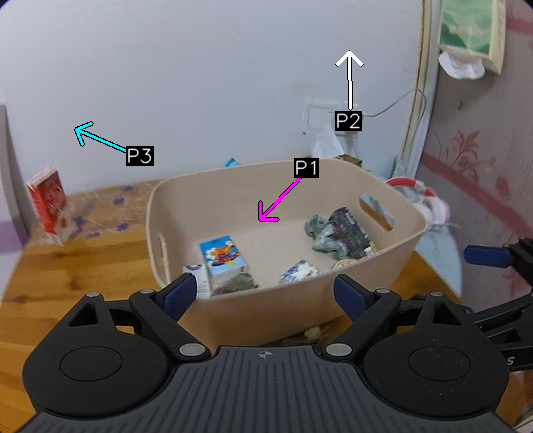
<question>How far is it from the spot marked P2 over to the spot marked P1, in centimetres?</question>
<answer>49.9 cm</answer>
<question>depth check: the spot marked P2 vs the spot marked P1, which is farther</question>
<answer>The spot marked P2</answer>
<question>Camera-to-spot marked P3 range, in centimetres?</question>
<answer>42.2 cm</answer>
